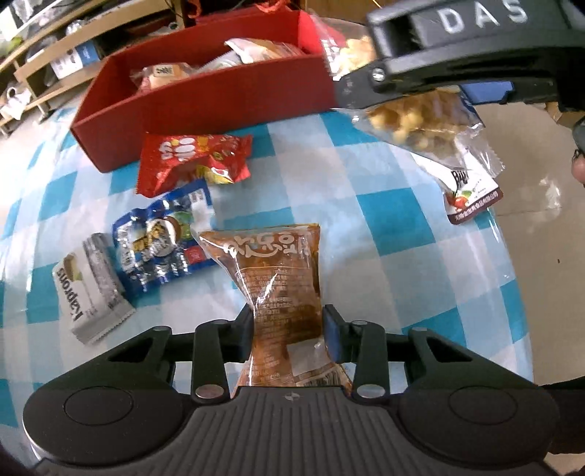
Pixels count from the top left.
Operator: Point x=295, y=47 is further than the checked tablecloth seen at x=384, y=234 by how much? (Unit: mm) Roughly is fine.
Robot: 96 mm
Operator: Compute the depth of point x=104, y=194 in camera coordinates. (Unit: mm) Roughly is fine.
Robot: 217 mm
Operator: Straight-line distance, point x=351, y=318 to point x=295, y=47? (Unit: mm) Roughly is fine.
Robot: 348 mm
Operator: What is the distance between the camera and the brown snack pack seen at x=278, y=289? (Unit: mm) Roughly is fine.
Robot: 144 mm
Operator: From where this photo was taken, how far away is point x=117, y=168? (Unit: mm) Roughly is fine.
Robot: 229 mm
